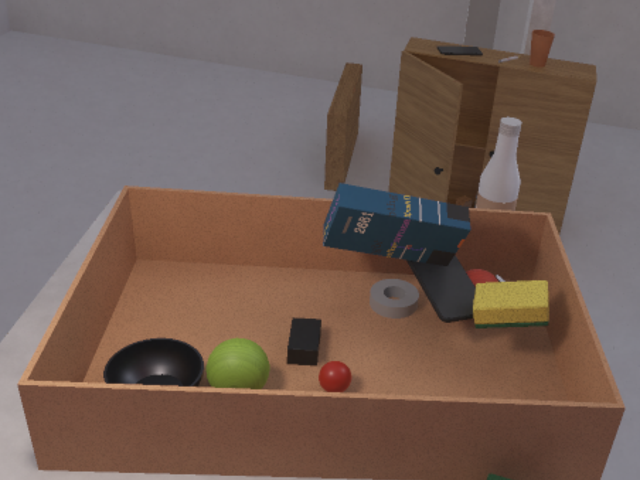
Prompt: Answer this for the image: the spot at 548,94 closer to the camera than the spot at 436,377?
[A] Yes
[B] No
Response: [B]

Prompt: Answer this for the image: the spot at 431,180 closer to the camera than the spot at 412,201?
[A] No
[B] Yes
Response: [A]

Prompt: Measure the spot at 436,377 to the bowl at 156,364, straight line.
[A] 14 inches
[B] 25 inches
Response: [A]

Prompt: Give me the depth of the bowl at 156,364.
[A] 72 inches
[B] 38 inches
[C] 257 inches
[D] 136 inches
Response: [B]

